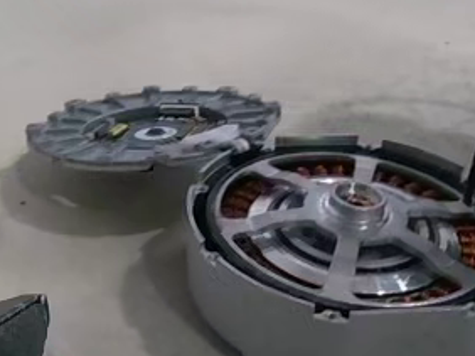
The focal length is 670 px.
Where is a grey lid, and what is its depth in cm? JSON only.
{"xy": [147, 129], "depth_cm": 24.7}
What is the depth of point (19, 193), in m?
0.244
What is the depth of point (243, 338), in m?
0.171
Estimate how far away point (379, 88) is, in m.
0.338
